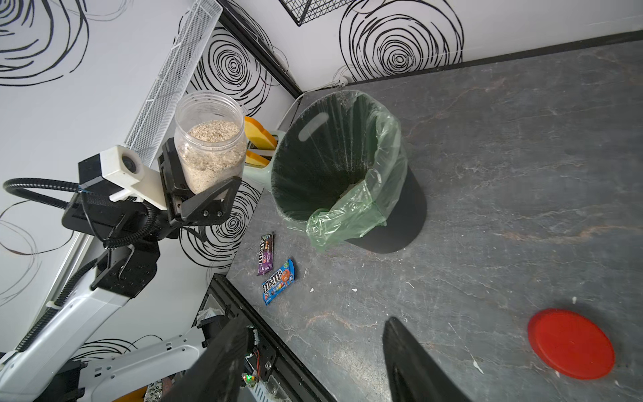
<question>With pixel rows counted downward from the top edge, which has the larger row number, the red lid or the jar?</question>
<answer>the red lid</answer>
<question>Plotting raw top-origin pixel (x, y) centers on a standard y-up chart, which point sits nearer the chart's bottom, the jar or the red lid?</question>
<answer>the jar</answer>
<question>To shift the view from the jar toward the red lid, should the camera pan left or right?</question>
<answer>right</answer>
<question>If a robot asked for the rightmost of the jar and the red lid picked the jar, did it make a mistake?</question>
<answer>yes</answer>
